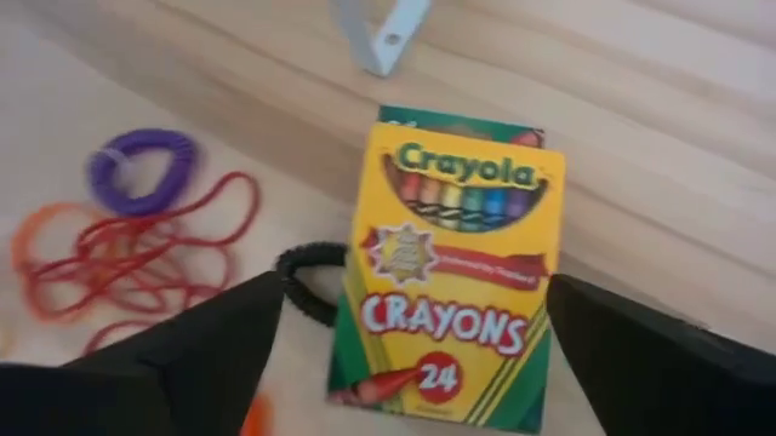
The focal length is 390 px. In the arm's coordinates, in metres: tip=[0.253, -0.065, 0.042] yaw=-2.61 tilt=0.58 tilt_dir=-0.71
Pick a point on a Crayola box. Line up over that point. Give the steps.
Crayola box: pixel (440, 356)
Where the gripper would land: (429, 288)
Error right in the picture ~ 0.003 m
Error up in the picture ~ -0.020 m
Picture right, in the arm's axes = (cos(yaw), sin(yaw)) = (cos(-2.61), sin(-2.61)) = (-0.862, -0.507)
Picture up, in the arm's axes = (-sin(yaw), cos(yaw)) = (0.507, -0.862)
Move = error right * picture right + error up * picture up = 0.003 * (-0.862, -0.507) + (-0.020) * (0.507, -0.862) = (-0.013, 0.016) m
New position = tip + move = (0.253, -0.065) + (-0.013, 0.016) = (0.240, -0.049) m
Length of the move = sqrt((-0.013)**2 + 0.016**2) = 0.021 m
Lined up already (within 0.02 m)? 0.021 >= 0.02, so no
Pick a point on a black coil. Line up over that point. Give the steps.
Black coil: pixel (317, 253)
Where the gripper would land: (429, 288)
Error right in the picture ~ -0.050 m
Error up in the picture ~ 0.016 m
Picture right, in the arm's axes = (cos(yaw), sin(yaw)) = (cos(-2.61), sin(-2.61)) = (-0.862, -0.507)
Picture up, in the arm's axes = (-sin(yaw), cos(yaw)) = (0.507, -0.862)
Move = error right * picture right + error up * picture up = -0.050 * (-0.862, -0.507) + 0.016 * (0.507, -0.862) = (0.051, 0.012) m
New position = tip + move = (0.253, -0.065) + (0.051, 0.012) = (0.304, -0.053) m
Length of the move = sqrt(0.051**2 + 0.012**2) = 0.052 m
Lined up already (within 0.02 m)? 0.052 >= 0.02, so no
